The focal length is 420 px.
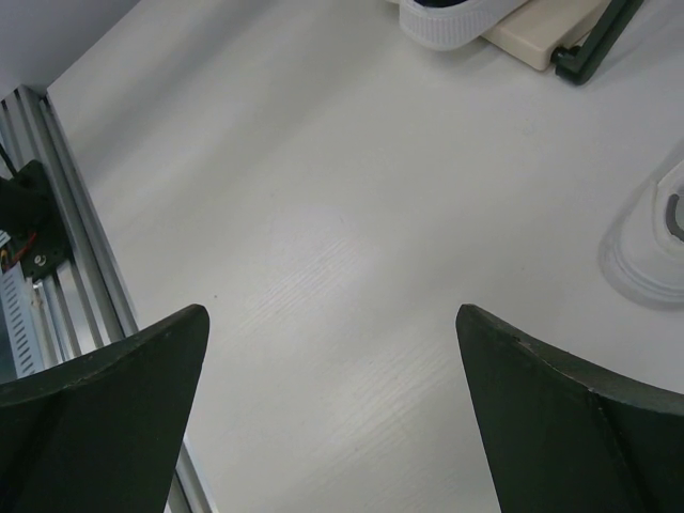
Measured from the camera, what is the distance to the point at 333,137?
431mm

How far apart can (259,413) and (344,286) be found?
13.2cm

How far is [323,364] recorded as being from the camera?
35.6 centimetres

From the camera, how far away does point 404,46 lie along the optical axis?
43.7 centimetres

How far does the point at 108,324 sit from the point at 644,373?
0.495 meters

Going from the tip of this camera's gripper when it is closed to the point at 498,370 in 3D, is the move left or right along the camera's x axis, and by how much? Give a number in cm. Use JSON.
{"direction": "right", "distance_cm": 4.6}

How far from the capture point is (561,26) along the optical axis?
0.347 metres

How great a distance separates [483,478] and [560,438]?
242 millimetres

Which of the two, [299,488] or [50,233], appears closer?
[299,488]

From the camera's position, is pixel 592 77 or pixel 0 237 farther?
pixel 0 237

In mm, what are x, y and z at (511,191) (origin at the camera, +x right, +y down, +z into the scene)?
(141, -57, 346)

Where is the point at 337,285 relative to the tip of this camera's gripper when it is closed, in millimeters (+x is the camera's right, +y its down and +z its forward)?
(-1, 3, 226)

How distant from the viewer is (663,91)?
1.077ft

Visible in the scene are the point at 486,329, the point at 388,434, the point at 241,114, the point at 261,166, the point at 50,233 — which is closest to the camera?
the point at 486,329

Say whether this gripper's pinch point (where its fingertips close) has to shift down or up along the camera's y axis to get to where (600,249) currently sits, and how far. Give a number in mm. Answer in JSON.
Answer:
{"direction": "up", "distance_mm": 28}

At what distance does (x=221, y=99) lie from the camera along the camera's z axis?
1.678ft

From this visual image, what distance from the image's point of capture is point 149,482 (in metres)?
0.104

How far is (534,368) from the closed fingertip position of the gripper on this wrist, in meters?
0.074

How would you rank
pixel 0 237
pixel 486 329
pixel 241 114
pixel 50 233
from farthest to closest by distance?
1. pixel 0 237
2. pixel 50 233
3. pixel 241 114
4. pixel 486 329

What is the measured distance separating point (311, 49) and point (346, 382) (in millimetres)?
375

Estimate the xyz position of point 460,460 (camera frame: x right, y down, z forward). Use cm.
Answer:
(8.4, 14.2, 29.6)

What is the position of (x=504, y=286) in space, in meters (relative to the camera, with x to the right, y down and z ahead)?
(0.126, 0.021, 0.324)

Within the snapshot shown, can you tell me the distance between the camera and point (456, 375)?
0.315 metres

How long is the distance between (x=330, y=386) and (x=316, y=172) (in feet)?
0.684

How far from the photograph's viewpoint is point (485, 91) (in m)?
0.385

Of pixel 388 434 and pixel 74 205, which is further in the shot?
pixel 74 205

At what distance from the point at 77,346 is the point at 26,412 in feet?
1.567
